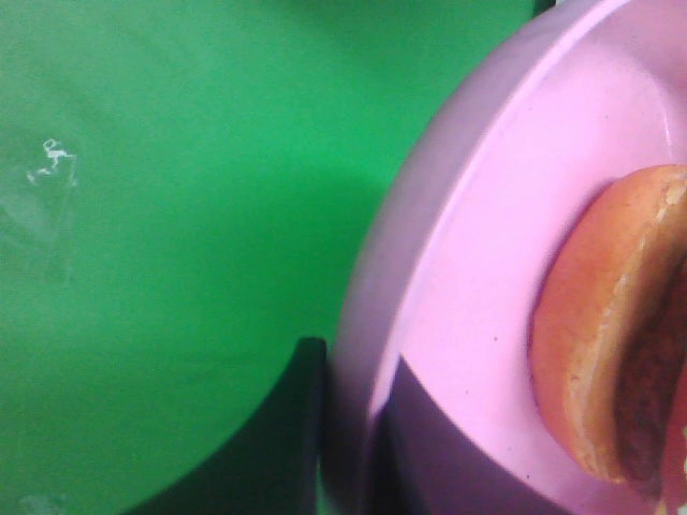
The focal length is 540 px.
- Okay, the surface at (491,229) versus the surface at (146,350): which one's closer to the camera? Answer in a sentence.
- The nearer one is the surface at (491,229).
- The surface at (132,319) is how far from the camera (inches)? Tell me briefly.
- Estimated at 9.0 inches.
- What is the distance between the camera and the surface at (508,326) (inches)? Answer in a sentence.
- The surface at (508,326) sits about 6.1 inches away.
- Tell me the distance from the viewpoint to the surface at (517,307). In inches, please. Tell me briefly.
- Around 6.2 inches.
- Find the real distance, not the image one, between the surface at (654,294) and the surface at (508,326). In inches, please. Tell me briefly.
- Approximately 1.6 inches.
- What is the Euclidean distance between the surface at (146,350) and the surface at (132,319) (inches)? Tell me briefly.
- Close to 0.6 inches.
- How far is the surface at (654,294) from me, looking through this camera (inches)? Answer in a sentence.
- It's 5.9 inches away.
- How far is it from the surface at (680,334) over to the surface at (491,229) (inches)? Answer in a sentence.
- The distance is about 2.3 inches.
